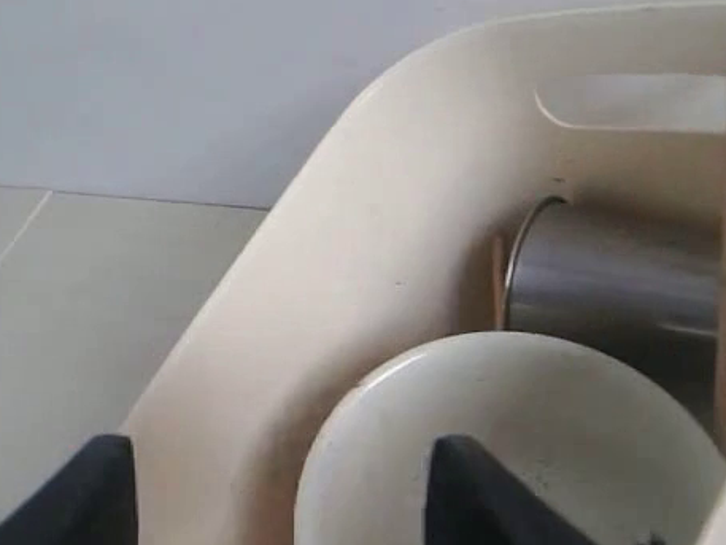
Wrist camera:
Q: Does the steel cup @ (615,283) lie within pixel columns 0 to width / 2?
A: no
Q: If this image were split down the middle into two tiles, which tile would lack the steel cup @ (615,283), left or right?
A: left
